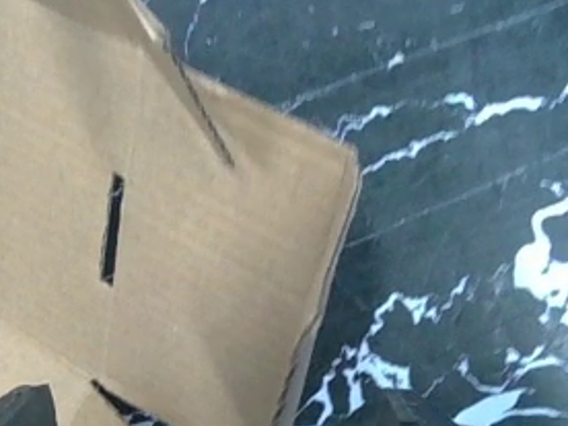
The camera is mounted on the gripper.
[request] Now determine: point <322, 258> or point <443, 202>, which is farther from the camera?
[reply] point <443, 202>
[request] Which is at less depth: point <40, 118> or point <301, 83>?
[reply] point <40, 118>
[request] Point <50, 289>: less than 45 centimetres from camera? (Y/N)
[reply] Y
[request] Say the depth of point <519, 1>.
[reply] 23.2 centimetres
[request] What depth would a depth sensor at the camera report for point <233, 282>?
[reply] 18.8 centimetres
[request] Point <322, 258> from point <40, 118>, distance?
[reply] 7.7 centimetres
